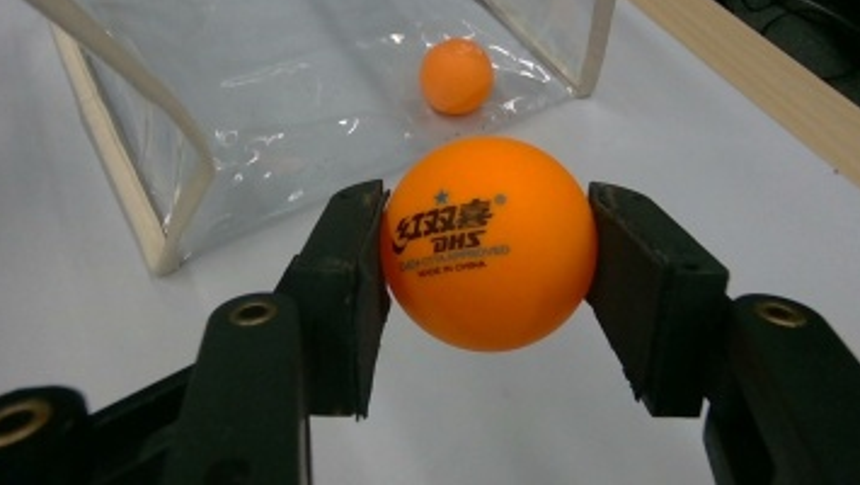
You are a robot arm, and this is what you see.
[request] Would you mind estimating how wide the orange ball at 488,236 is?
[a] 20 millimeters
[b] 32 millimeters
[c] 12 millimeters
[d] 7 millimeters
[reply] [b]
[request] i need the depth for the orange ball at 488,236
[a] 69 millimeters
[b] 27 millimeters
[c] 43 millimeters
[reply] [a]
